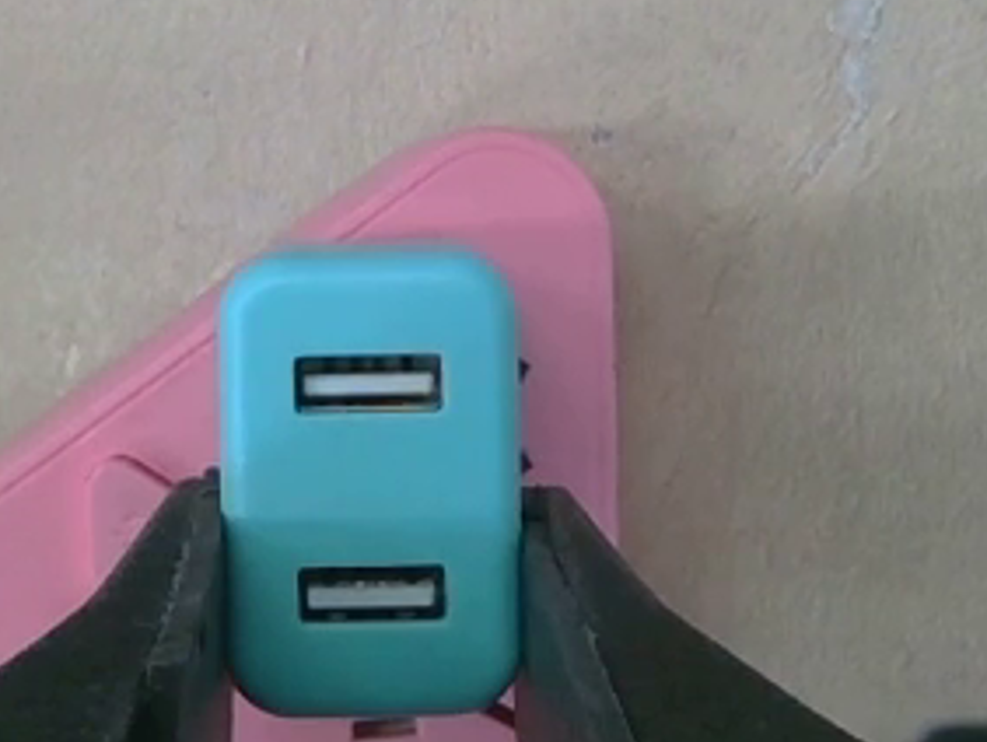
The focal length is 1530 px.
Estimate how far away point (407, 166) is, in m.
0.174
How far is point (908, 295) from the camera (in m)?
0.193
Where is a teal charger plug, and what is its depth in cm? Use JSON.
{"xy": [369, 334], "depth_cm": 12.8}
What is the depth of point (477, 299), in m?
0.129
